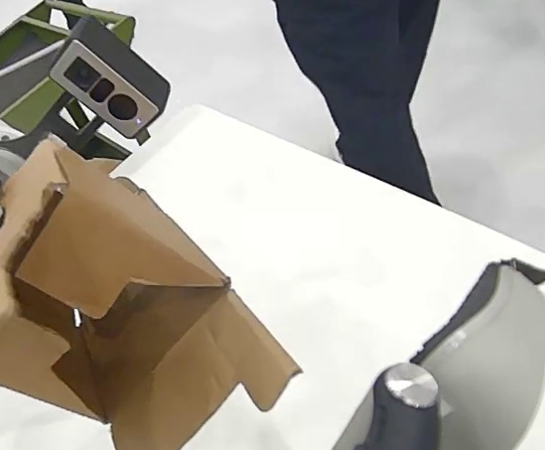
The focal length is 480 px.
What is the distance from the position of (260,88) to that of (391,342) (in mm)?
1485

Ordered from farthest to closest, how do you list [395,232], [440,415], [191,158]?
1. [191,158]
2. [395,232]
3. [440,415]

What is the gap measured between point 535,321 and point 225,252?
1.854 feet

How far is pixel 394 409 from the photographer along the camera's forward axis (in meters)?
0.08

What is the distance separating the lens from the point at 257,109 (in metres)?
1.79

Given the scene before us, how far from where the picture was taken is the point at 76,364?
193 mm

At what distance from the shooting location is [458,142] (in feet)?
4.84

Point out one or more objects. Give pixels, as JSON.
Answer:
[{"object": "carton", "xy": [99, 323]}]

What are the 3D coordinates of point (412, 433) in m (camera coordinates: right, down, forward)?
(0.021, 0.031, 0.077)

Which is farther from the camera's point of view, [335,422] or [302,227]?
[302,227]

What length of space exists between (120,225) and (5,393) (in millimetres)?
576

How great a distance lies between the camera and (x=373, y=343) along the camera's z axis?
531 mm

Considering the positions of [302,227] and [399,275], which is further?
[302,227]

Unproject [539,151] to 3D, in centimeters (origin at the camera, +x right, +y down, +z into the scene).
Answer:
(68.7, -19.5, 139.5)

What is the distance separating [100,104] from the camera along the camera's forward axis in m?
0.27

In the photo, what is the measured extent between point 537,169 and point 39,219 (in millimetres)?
1427

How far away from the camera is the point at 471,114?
5.017 feet

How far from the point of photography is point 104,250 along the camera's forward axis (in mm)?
164
